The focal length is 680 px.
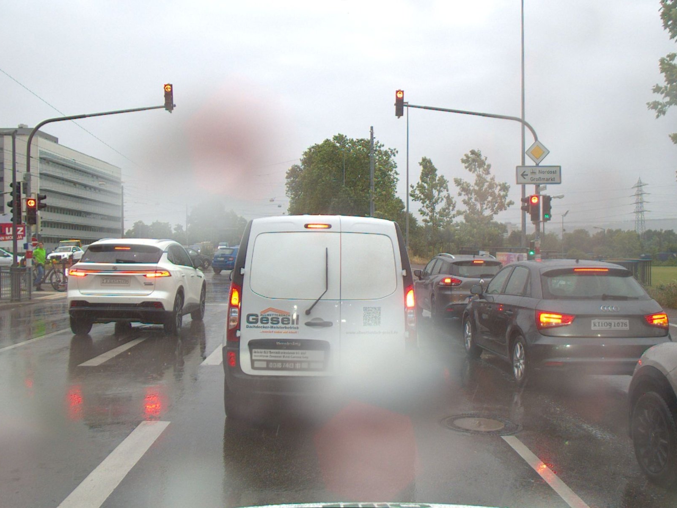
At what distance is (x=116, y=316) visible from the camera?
11.0 metres

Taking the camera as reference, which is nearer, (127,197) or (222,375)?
(222,375)

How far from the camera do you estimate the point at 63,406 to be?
35.5ft

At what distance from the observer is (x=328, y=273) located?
5775mm

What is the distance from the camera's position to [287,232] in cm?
581

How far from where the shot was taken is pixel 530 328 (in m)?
7.54

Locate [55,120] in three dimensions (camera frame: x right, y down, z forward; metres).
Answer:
(-9.46, -4.23, 22.82)

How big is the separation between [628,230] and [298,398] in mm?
19517

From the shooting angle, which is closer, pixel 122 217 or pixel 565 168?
pixel 122 217

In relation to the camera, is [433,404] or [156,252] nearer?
[433,404]

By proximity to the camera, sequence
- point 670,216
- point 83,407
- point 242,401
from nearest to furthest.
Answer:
point 242,401 < point 83,407 < point 670,216

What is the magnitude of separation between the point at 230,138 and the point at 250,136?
165 mm

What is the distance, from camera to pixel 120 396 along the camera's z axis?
11199 millimetres

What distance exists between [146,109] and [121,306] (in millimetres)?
13117

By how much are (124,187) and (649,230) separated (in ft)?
57.3

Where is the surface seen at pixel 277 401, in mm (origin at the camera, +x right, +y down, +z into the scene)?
(-498, 1154, 5624)

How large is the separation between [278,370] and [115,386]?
6.41 meters

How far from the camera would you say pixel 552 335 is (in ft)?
24.0

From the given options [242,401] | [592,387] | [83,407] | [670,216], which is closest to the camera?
[242,401]

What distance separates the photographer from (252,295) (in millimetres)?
5771

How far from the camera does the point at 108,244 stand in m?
11.5

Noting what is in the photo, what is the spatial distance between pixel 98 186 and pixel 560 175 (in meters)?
16.6

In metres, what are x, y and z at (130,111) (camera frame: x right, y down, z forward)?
(-6.94, -4.54, 22.81)
